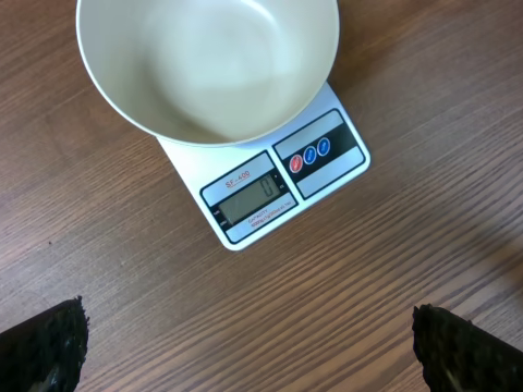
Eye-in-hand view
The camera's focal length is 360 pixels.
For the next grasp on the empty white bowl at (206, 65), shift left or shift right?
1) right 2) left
2
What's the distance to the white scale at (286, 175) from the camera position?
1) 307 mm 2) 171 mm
1
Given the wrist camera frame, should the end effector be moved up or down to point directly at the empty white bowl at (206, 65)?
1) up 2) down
1
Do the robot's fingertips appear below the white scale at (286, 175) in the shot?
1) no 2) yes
2
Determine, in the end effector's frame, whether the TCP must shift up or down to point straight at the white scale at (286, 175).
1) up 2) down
2
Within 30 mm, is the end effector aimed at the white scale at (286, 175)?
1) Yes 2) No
2
